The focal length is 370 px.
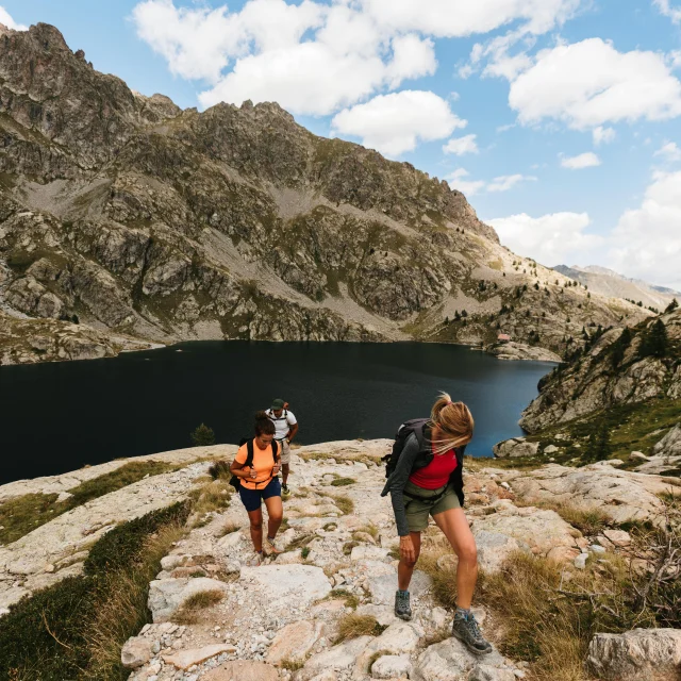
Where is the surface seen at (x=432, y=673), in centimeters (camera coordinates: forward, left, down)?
(512, -127, 460)

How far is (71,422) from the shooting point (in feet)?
229

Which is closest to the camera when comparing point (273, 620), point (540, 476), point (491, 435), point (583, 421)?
point (273, 620)

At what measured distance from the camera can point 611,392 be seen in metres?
57.4

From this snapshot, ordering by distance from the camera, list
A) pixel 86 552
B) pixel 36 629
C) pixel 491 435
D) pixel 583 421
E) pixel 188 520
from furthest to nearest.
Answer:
pixel 491 435 > pixel 583 421 > pixel 86 552 > pixel 188 520 > pixel 36 629

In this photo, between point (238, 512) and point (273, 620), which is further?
point (238, 512)

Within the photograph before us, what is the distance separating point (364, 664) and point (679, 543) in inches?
198

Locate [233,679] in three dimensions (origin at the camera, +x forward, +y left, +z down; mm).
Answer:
(5594, 1616, 5120)

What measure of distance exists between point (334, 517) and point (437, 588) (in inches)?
266

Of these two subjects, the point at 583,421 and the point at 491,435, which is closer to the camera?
the point at 583,421

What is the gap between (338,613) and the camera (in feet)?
23.4

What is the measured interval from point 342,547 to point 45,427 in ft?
259

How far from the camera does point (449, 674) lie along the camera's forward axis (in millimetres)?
5094

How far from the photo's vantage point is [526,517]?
10.6m

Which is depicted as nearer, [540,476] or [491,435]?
[540,476]

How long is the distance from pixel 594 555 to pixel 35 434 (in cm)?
8104

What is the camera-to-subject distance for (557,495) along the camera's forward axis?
15.5 m

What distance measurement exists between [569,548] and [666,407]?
51.3 m

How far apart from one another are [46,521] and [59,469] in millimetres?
32822

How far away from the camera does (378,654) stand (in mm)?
5688

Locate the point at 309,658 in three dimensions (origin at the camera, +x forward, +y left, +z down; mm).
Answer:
(6035, 512, 5177)

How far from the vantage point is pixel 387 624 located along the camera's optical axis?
6.50 metres

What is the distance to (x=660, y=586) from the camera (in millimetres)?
5340
